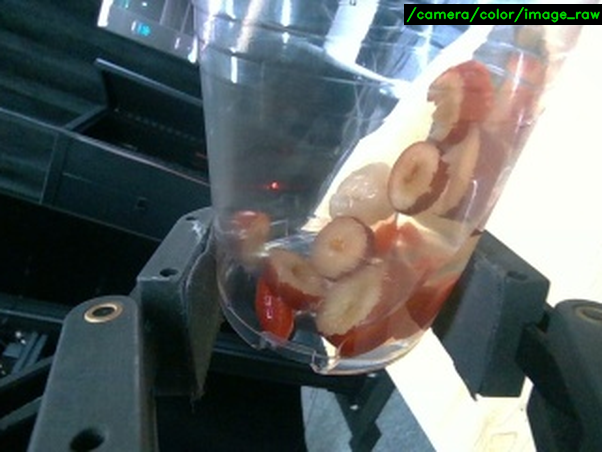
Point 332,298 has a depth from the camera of 0.078 metres.
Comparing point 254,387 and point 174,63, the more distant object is point 174,63.
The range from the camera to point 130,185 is 1.193 metres.
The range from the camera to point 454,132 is 0.062 metres.
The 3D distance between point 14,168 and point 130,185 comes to 1.013 metres.
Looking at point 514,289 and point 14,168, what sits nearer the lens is point 514,289.
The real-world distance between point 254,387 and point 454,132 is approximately 1.466 metres.
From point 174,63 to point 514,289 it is 1.788 metres.
